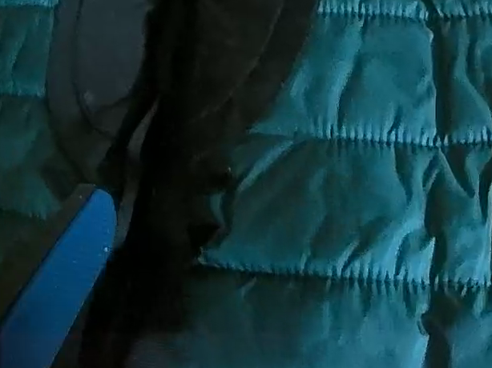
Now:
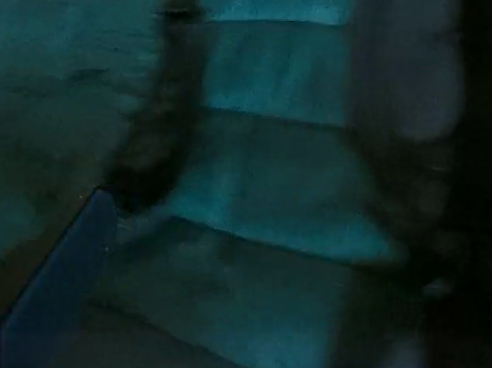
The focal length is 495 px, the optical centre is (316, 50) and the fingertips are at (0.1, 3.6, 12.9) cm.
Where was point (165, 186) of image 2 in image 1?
out of view
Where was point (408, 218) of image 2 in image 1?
[74, 176]
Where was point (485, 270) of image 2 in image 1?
[150, 228]
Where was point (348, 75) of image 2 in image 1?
[48, 51]
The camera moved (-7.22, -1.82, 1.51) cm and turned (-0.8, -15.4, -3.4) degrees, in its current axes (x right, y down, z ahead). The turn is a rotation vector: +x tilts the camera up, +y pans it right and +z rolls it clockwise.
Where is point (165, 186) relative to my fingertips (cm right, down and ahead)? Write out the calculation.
Match in image 1: out of view, so can't triangulate
Estimated depth: about 18.9 cm
Right of the camera: about -6.1 cm
Down from the camera: about 5.5 cm
From the fingertips = (right, down, depth) - fingertips = (-6.1, 5.5, 18.9) - (0.1, 3.6, 12.9) = (-6.2, 1.9, 6.0) cm
Would the fingertips close on that exact spot? no
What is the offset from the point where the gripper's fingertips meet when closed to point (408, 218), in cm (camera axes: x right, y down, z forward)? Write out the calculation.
Match in image 1: (74, 176)
Lens distortion: too large to triangulate
Estimated depth: about 15.9 cm
Right of the camera: about 3.1 cm
Down from the camera: about 5.7 cm
From the fingertips = (right, down, depth) - fingertips = (3.1, 5.7, 15.9) - (0.1, 3.6, 12.9) = (3.0, 2.1, 3.0) cm
Would the fingertips close on that exact spot? no
